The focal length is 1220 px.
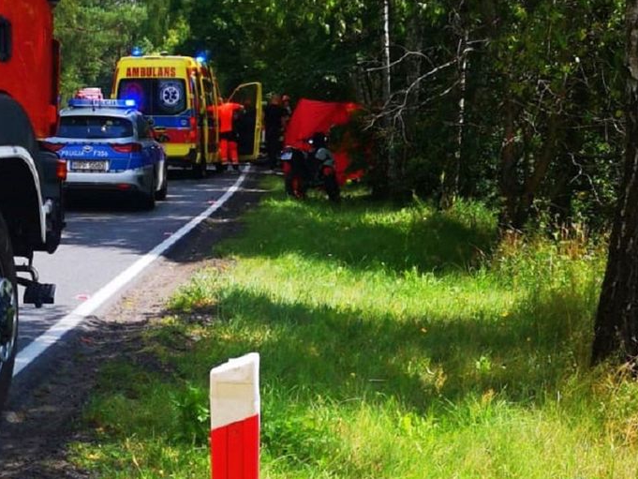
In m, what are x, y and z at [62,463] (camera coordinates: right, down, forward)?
(-1.20, 1.05, 5.64)

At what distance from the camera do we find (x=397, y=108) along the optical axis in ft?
48.7

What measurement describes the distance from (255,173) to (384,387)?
1166 inches

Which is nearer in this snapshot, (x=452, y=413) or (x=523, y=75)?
(x=452, y=413)

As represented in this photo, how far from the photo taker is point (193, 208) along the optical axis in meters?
22.1

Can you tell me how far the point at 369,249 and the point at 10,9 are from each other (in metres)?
8.68

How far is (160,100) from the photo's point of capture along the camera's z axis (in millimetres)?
31250

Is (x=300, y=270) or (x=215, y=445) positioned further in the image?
(x=300, y=270)

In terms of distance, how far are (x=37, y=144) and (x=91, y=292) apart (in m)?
4.66

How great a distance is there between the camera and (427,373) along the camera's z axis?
763cm

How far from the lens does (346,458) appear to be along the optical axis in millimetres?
5664

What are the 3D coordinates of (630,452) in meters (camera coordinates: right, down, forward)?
(1.50, 1.03, 6.01)

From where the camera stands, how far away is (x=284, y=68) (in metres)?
26.4

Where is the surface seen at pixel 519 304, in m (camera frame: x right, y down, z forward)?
(1.63, 0.53, 10.13)

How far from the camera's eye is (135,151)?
67.0 ft

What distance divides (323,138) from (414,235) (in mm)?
7659

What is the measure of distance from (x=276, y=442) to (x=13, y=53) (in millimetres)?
2466

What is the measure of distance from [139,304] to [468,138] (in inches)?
318

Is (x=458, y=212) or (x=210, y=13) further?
(x=210, y=13)

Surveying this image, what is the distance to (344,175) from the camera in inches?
882

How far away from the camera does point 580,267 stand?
10563mm

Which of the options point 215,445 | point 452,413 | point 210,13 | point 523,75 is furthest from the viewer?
point 210,13

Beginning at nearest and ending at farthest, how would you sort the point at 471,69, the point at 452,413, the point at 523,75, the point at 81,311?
1. the point at 452,413
2. the point at 81,311
3. the point at 523,75
4. the point at 471,69
